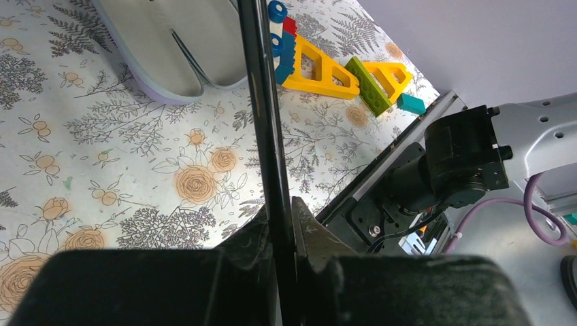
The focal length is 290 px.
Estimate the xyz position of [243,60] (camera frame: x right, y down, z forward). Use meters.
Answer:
(-0.056, -0.129, 0.353)

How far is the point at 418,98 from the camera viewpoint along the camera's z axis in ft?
1.659

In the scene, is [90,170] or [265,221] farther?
[90,170]

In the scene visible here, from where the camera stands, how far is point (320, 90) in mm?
410

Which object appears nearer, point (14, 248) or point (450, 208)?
point (14, 248)

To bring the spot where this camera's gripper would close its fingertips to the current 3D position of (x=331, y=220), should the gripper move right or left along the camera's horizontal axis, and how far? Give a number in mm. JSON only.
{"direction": "right", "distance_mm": 52}

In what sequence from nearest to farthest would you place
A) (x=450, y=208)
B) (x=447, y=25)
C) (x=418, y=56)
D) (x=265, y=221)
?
(x=265, y=221) → (x=450, y=208) → (x=447, y=25) → (x=418, y=56)

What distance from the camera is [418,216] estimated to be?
0.401m

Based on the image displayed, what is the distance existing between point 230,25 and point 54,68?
0.629ft

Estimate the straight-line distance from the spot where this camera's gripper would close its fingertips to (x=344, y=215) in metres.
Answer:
0.221

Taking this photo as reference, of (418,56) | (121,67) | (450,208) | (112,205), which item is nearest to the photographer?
(112,205)

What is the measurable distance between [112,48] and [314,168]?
0.268m

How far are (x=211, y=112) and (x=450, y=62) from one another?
48.1cm

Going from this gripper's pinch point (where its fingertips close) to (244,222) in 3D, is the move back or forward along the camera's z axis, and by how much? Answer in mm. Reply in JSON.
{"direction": "forward", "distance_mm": 154}

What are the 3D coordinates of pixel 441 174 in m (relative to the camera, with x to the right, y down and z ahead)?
(0.152, 0.008, 0.291)

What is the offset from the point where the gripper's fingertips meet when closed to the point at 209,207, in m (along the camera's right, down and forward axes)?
(-0.078, 0.023, 0.146)

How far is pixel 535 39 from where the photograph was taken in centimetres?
46.7

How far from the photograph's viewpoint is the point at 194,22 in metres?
0.363

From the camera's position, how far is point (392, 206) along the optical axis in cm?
38.2

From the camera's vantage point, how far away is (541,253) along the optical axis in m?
0.489

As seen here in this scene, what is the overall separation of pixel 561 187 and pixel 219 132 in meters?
0.644

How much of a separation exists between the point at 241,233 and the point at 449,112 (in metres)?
0.569

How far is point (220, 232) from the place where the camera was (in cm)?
28.9

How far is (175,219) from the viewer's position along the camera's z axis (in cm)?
27.7

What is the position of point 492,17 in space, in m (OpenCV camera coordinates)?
(0.341, -0.251, 0.486)

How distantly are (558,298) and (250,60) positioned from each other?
0.626 metres

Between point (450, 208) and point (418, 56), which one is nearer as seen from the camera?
point (450, 208)
